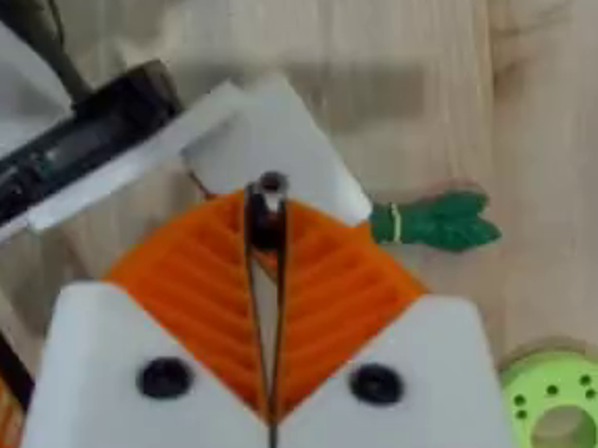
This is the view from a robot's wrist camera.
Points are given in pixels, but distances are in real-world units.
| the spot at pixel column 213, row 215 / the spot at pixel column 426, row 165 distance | 25.9 cm. |
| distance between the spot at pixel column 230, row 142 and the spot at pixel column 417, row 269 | 22.9 cm. |
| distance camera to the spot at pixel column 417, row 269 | 43.6 cm. |
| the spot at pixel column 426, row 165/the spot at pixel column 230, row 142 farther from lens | The spot at pixel column 426, row 165. |
